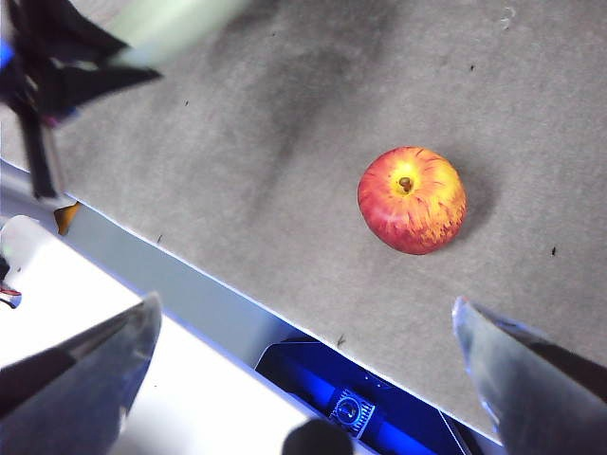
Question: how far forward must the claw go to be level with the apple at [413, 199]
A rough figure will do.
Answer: 14 centimetres

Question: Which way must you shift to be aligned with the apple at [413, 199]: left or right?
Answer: right

